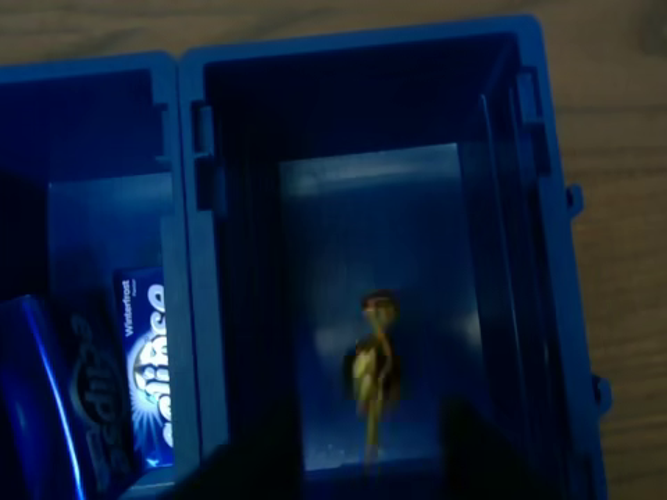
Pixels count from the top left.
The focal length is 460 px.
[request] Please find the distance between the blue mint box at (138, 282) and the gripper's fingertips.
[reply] 12.8 cm.
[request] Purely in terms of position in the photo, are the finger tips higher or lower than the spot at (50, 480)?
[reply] Higher.
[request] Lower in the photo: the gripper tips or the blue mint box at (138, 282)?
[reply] The gripper tips.
